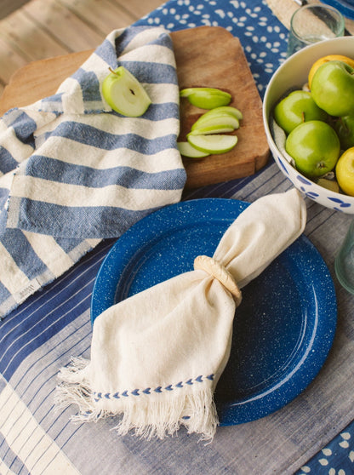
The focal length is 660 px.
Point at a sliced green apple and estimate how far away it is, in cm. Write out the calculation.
Position in the image: (213, 143)
Opposite edges: (187, 140), (236, 143)
Size in pixels = sqrt((236 - 187)^2 + (143 - 140)^2) = 49 px
Actual size: about 6.3 cm
Depth = focal length * actual size / size in pixels = 660 * 6.3 / 49 = 84.9 cm
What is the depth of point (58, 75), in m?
0.959
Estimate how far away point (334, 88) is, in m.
0.743
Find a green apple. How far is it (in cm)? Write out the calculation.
Position in the image: (313, 148)
Opposite edges: (305, 122), (322, 174)
Size in pixels = sqrt((322 - 305)^2 + (174 - 122)^2) = 55 px
Actual size: about 6.3 cm
Depth = focal length * actual size / size in pixels = 660 * 6.3 / 55 = 75.6 cm
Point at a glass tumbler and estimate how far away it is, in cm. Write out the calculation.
Position in the image: (314, 26)
Opposite edges: (288, 37), (340, 14)
Size in pixels = sqrt((340 - 288)^2 + (37 - 14)^2) = 57 px
Actual size: about 7.8 cm
Depth = focal length * actual size / size in pixels = 660 * 7.8 / 57 = 90.3 cm
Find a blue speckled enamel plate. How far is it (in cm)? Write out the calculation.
Position in the image: (261, 316)
Opposite edges: (134, 226), (319, 369)
Size in pixels = sqrt((319 - 134)^2 + (369 - 226)^2) = 234 px
Actual size: about 27.3 cm
Depth = focal length * actual size / size in pixels = 660 * 27.3 / 234 = 77.0 cm
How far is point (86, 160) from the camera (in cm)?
85.7
